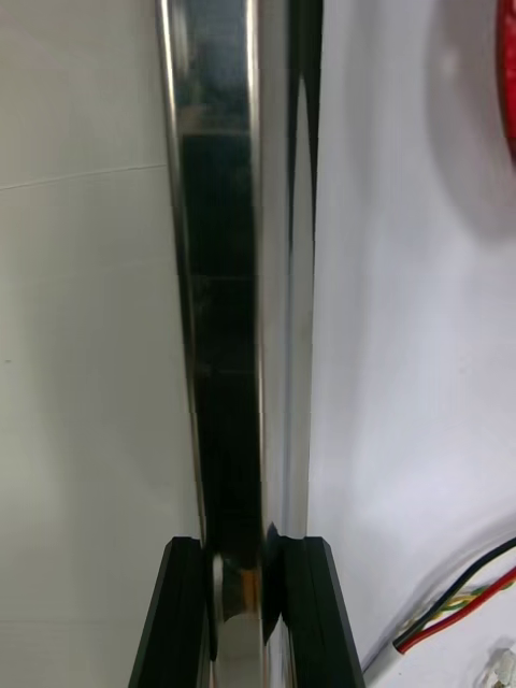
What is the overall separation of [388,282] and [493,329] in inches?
1.01

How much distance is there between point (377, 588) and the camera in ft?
0.396

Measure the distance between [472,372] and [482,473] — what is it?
29mm

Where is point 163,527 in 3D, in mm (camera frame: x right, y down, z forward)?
(-23, 50, 115)

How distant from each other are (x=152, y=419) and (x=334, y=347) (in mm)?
47

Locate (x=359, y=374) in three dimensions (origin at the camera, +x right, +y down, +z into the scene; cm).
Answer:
(2.5, 0.7, 9.5)

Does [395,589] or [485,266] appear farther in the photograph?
[395,589]

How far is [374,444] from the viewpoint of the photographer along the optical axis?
102 mm

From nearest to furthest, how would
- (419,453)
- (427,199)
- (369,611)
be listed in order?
(427,199), (419,453), (369,611)

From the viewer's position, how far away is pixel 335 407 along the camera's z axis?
0.099m

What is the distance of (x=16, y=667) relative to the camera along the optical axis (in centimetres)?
13.9

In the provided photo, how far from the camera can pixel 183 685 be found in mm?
62

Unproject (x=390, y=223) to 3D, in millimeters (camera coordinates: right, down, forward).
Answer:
(28, -24, 84)

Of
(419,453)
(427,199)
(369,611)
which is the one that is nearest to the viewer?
(427,199)

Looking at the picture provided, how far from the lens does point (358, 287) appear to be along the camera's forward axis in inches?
3.47

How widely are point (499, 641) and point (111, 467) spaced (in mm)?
127

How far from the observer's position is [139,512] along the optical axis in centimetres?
11.3

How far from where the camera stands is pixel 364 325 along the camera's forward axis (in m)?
0.091

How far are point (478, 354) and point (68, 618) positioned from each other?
5.52 inches

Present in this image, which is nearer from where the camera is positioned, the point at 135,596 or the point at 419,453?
the point at 419,453

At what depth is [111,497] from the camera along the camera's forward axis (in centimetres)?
11.2

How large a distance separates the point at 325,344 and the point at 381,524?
0.054 meters

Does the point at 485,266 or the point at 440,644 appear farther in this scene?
the point at 440,644
